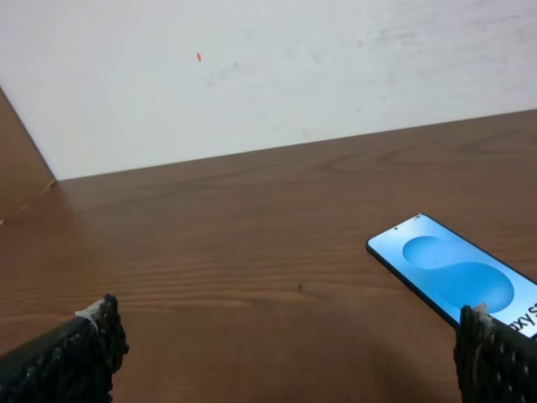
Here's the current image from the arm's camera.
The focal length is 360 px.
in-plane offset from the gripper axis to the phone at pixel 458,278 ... right: 14 cm and down: 11 cm
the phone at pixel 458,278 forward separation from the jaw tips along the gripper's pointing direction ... 17 cm
